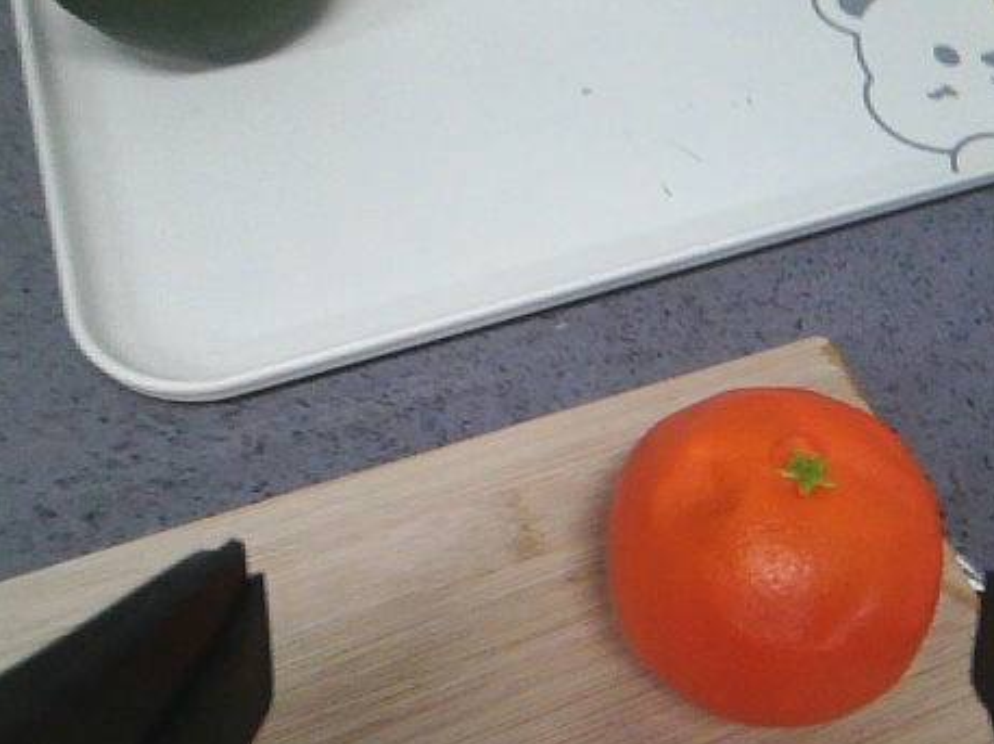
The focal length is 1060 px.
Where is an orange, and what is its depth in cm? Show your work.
Position in the image: (775, 519)
Opposite edges: (773, 389), (773, 725)
Size in the image = 725 − 389 = 336 px
Real size ≈ 6.7 cm
Distance = focal length × real size ÷ size in the image = 1060 × 6.7 ÷ 336 = 21.1 cm
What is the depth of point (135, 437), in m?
0.271
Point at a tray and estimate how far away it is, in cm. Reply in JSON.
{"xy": [558, 96], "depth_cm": 34.5}
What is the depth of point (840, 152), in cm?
34.6
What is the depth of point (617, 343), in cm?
30.2
